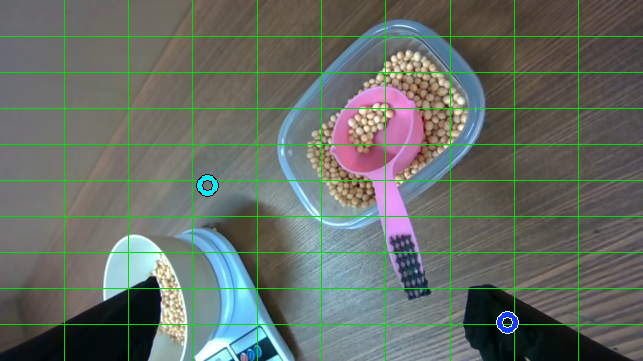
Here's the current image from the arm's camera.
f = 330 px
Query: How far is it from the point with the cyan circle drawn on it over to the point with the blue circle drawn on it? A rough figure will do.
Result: Going straight from the point with the cyan circle drawn on it to the point with the blue circle drawn on it covers 427mm.
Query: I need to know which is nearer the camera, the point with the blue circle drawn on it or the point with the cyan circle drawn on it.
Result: Of the point with the blue circle drawn on it and the point with the cyan circle drawn on it, nearest the camera position is the point with the blue circle drawn on it.
